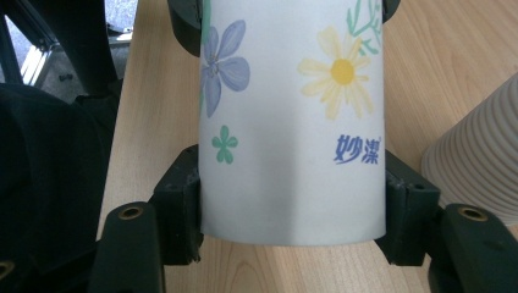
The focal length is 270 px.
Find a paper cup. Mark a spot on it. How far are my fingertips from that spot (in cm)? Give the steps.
Where the fingertips would meet: pixel (279, 161), depth ~ 11.2 cm
Paper cup: pixel (292, 141), depth ~ 6.3 cm
Ahead = object depth - fingertip depth = 6.3 - 11.2 = -4.9 cm
Right of the fingertips ~ -0.1 cm
Down from the fingertips ~ -0.8 cm
Straight-line distance = sqrt(ahead**2 + right**2 + down**2) = sqrt((-4.9)**2 + (-0.1)**2 + (-0.8)**2) = 5.0 cm
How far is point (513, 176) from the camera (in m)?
0.14
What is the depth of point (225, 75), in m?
0.07
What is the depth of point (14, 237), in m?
0.21
